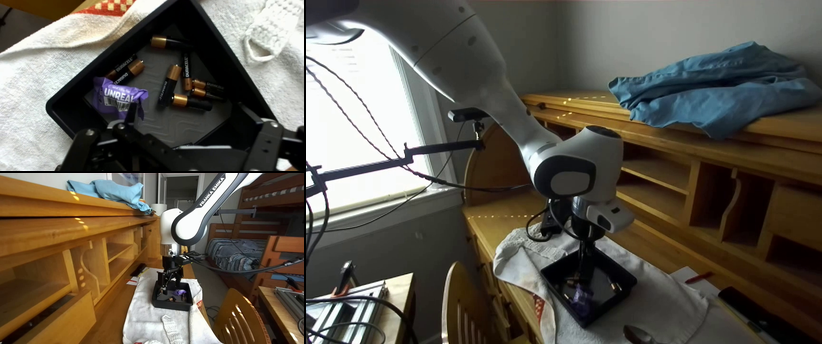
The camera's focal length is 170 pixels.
Find which of the surface at (291, 44) and the black box at (206, 42) lies farther from the camera.
The surface at (291, 44)
How far away from the viewer does the white towel at (59, 54) sit in centimeters?
19.9 cm
Is distance camera to the surface at (129, 71) smaller than 40 cm? Answer yes or no.
Yes
Is distance camera to the surface at (269, 84) smaller than 11 cm? Answer yes or no.
No
how far is it the black box at (206, 42) to the white towel at (59, 54)
(Unit: centimeters)
16.2 cm
Find the distance between the surface at (266, 65) and the camera. (Unit: centimeters)
21.4 cm
What's the depth of the surface at (148, 68) in this frame in centimeters?
20.5 cm
